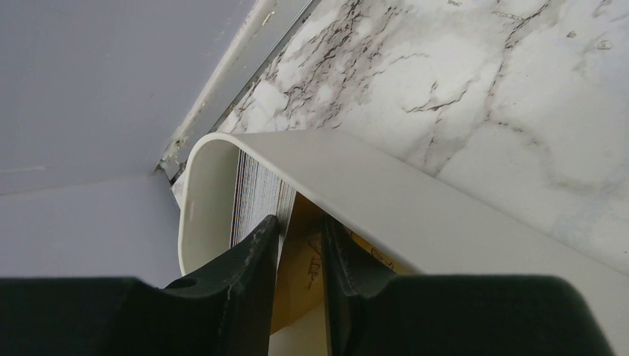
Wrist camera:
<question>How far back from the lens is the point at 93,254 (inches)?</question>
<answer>12.1 in</answer>
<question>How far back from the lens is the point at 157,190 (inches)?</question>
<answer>14.7 in</answer>
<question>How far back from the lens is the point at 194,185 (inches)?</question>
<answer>6.2 in</answer>
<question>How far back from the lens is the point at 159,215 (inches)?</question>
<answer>14.4 in</answer>
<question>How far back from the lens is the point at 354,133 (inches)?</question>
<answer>7.2 in</answer>
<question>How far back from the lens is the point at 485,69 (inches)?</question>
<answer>5.3 in</answer>
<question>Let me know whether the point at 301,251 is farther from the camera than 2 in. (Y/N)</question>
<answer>Y</answer>
